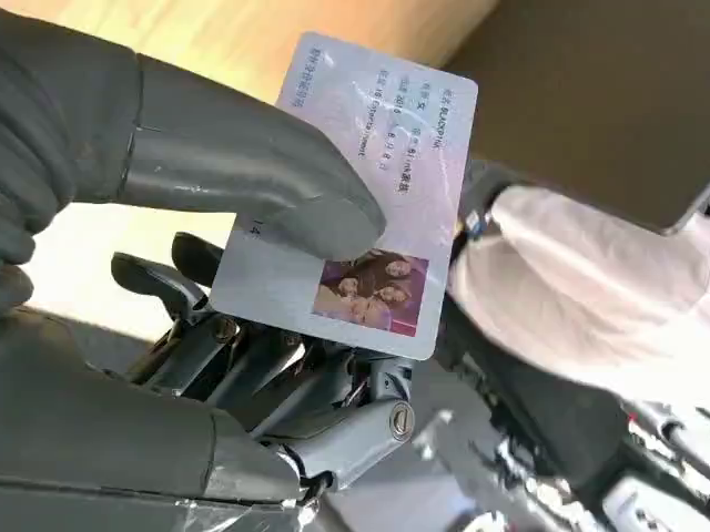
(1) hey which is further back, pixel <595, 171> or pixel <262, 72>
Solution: Pixel <262, 72>, it's more distant.
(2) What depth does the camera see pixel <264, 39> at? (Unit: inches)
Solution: 12.3 inches.
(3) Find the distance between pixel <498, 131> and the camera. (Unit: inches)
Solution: Depth: 13.1 inches.
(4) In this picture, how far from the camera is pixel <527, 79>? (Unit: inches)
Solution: I'd estimate 13.4 inches.
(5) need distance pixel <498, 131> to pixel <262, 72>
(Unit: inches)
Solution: The distance is about 6.6 inches.
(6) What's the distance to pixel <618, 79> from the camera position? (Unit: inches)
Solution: 11.3 inches.
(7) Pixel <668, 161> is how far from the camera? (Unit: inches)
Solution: It's about 9.5 inches away.
